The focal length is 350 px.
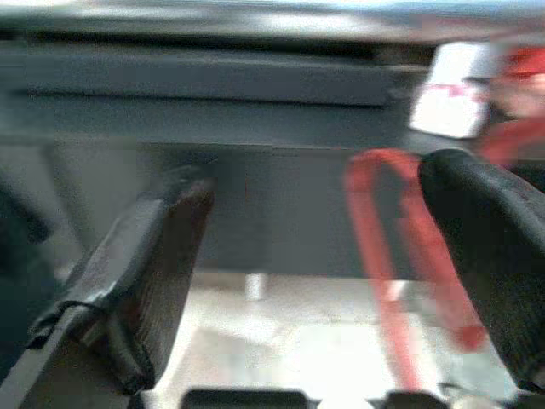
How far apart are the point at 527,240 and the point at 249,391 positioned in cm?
5.9

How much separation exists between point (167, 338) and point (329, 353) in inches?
35.49

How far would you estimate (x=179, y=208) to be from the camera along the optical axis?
2.90 inches

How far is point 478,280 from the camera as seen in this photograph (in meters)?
0.08

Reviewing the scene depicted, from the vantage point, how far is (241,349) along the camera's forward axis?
876mm

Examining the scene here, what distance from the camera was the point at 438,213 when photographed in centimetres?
9.3

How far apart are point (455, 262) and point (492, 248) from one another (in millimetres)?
21

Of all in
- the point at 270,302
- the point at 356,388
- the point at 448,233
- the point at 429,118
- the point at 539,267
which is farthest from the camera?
the point at 270,302

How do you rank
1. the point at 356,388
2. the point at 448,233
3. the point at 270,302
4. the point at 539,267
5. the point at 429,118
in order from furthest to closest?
the point at 270,302 → the point at 356,388 → the point at 429,118 → the point at 448,233 → the point at 539,267

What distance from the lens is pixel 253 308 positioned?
975mm

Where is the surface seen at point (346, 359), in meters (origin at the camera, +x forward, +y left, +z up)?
(0.866, -0.185, -0.399)

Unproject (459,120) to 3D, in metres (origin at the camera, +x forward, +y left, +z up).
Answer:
(0.618, -0.337, 0.146)

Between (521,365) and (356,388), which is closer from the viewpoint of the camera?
(521,365)

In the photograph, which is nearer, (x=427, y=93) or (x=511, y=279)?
(x=511, y=279)

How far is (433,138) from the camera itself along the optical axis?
2.117 feet

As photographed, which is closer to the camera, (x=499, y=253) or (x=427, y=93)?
(x=499, y=253)

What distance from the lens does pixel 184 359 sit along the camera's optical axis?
0.85 meters

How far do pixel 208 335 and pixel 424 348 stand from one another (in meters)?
0.57

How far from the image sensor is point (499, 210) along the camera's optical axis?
6.9 centimetres

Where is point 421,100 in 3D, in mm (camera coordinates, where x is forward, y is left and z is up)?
(643, -280, 188)

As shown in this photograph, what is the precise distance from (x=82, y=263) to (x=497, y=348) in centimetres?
8.9

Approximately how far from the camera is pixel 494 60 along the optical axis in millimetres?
790

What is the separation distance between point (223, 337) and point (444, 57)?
32.03 inches
